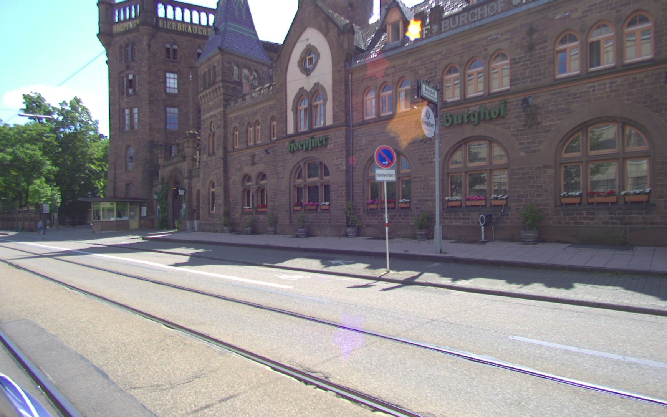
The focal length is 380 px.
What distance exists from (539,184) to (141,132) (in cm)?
3674

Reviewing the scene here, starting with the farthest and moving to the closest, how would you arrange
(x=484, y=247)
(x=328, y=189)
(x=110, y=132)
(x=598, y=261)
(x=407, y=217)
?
1. (x=110, y=132)
2. (x=328, y=189)
3. (x=407, y=217)
4. (x=484, y=247)
5. (x=598, y=261)

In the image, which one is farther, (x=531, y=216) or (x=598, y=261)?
(x=531, y=216)

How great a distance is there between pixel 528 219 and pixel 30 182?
64438mm

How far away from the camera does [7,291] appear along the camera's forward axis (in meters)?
7.79

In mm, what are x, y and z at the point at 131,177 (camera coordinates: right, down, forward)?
(-20336, -3059, 38585)

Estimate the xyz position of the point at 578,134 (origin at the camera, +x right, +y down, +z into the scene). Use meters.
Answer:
(8.07, -2.37, 12.62)

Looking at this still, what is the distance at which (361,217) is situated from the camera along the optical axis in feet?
59.0

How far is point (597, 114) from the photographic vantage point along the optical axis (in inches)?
471

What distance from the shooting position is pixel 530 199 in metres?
13.2

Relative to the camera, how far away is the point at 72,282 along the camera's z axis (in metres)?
8.75

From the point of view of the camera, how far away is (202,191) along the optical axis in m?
27.3

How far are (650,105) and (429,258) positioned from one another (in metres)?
7.72

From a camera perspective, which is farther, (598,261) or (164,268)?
(164,268)

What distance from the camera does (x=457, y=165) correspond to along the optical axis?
15243mm

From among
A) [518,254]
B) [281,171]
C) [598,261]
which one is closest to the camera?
[598,261]

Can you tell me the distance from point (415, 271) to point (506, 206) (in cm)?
594

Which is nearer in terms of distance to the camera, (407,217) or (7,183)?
(407,217)

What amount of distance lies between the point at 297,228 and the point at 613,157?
13.7 m

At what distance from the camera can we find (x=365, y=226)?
17756 mm

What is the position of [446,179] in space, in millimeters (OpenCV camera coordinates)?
(4562, -1128, 15421)

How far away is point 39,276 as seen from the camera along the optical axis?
994 cm

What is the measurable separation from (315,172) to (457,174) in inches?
294
